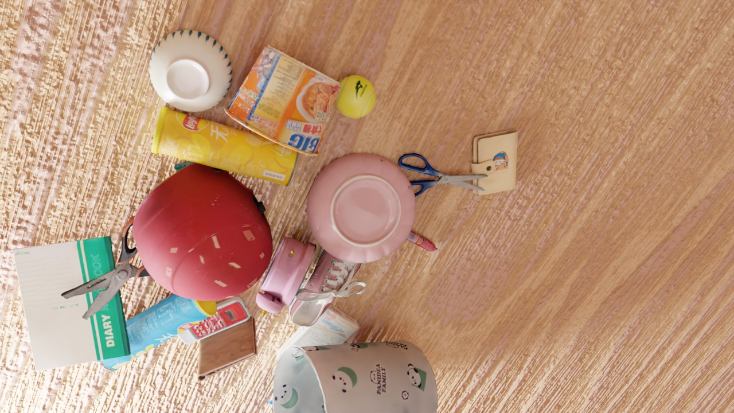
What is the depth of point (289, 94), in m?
0.71
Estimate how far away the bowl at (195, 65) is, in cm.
75.5
